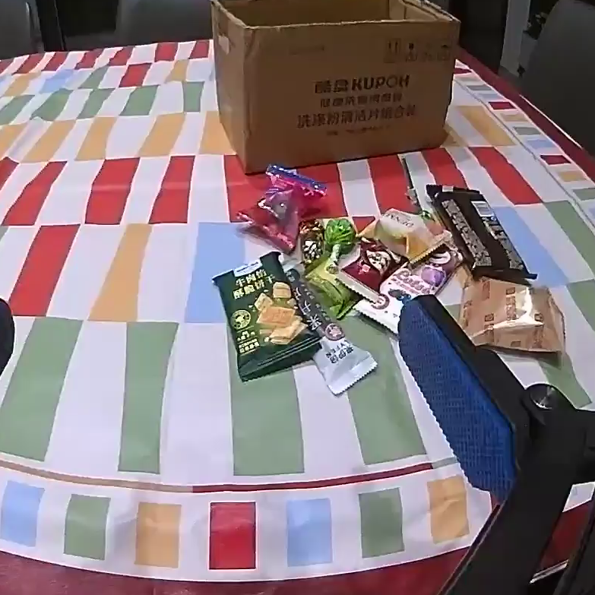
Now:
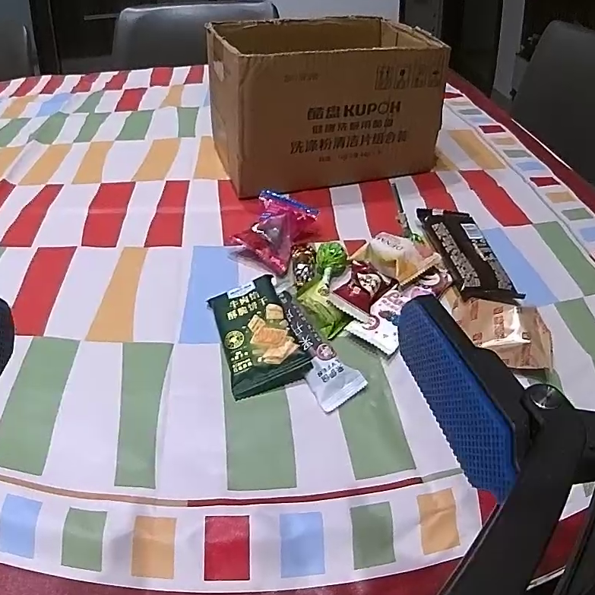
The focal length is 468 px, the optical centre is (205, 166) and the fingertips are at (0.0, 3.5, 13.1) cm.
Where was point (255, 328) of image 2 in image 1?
[261, 307]
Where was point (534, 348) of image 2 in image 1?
[546, 330]
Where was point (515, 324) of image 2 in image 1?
[527, 306]
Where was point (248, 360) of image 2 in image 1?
[255, 340]
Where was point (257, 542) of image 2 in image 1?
[264, 530]
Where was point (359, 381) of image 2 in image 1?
[368, 362]
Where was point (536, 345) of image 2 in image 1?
[548, 327]
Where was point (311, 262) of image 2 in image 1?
[319, 239]
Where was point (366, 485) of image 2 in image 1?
[375, 471]
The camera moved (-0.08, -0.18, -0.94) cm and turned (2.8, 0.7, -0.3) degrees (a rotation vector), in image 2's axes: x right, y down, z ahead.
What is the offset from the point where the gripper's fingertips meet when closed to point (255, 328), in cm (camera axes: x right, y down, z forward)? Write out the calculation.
Same point in image 1: (261, 307)
Lens distortion: small
With the camera's turn undone = (261, 307) rotated by (-2.8, -0.7, 0.3) degrees = (255, 332)
Disparity in y = 332 - 328 = 4 px, too small to triangulate
Estimated depth ≈ 30.0 cm
Right of the camera ≈ 3.3 cm
Down from the camera ≈ 10.8 cm
Offset = (right, down, depth) - fingertips = (3.3, 10.8, 30.0) - (0.0, 3.5, 13.1) = (3.3, 7.3, 16.9) cm
If I closed now, would that point be between the fingertips? no
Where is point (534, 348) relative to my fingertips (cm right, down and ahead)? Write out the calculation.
Same point in image 1: (546, 330)
Lens distortion: too large to triangulate
Estimated depth ≈ 23.2 cm
Right of the camera ≈ 21.4 cm
Down from the camera ≈ 11.8 cm
Offset = (right, down, depth) - fingertips = (21.4, 11.8, 23.2) - (0.0, 3.5, 13.1) = (21.4, 8.3, 10.1) cm
If I closed now, would that point be between the fingertips? no
